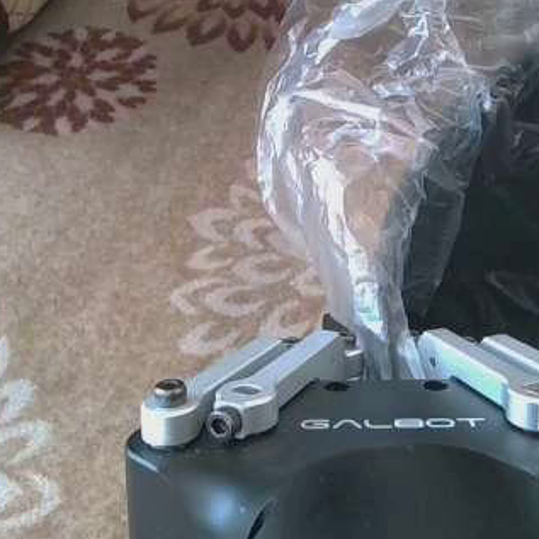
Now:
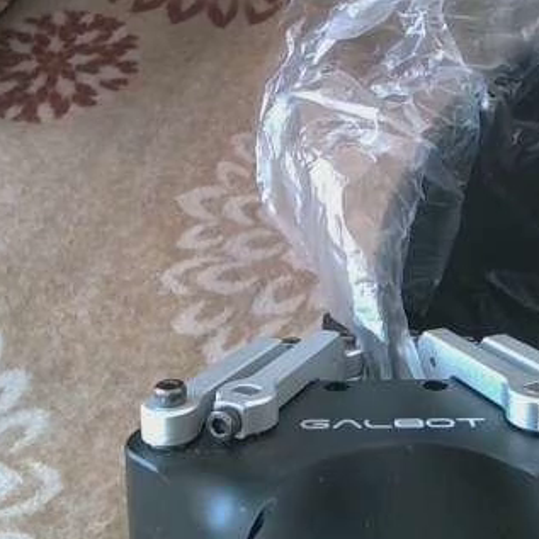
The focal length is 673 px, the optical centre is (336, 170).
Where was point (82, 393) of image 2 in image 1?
[85, 407]
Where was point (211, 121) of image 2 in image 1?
[226, 144]
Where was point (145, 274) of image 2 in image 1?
[154, 292]
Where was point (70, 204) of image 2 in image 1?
[83, 218]
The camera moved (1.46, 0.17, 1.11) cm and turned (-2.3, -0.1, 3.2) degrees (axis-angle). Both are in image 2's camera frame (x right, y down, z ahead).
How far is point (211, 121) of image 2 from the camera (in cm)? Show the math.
In image 1: (226, 144)
Lens distortion: small
With the camera's turn undone = (226, 144) rotated by (2.3, 0.1, -3.2) degrees = (225, 123)
Parallax in x = 225 - 211 = 14 px
Pixels from centre = 225 - 336 = -111 px
Depth = (focal length × move right - pixels from centre × move ahead) / parallax = (673 × 1.46 - (-111) × 1.11) / 14 = (982.58 - (-123.21)) / 14 = 1105.79 / 14 = 79.0 cm
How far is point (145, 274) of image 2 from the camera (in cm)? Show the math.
In image 1: (154, 292)
Lens distortion: small
With the camera's turn undone = (154, 292) rotated by (2.3, 0.1, -3.2) degrees = (163, 274)
Parallax in x = 163 - 145 = 18 px
Pixels from centre = 163 - 336 = -173 px
Depth = (focal length × move right - pixels from centre × move ahead) / parallax = (673 × 1.46 - (-173) × 1.11) / 18 = (982.58 - (-192.03)) / 18 = 1174.61 / 18 = 65.3 cm
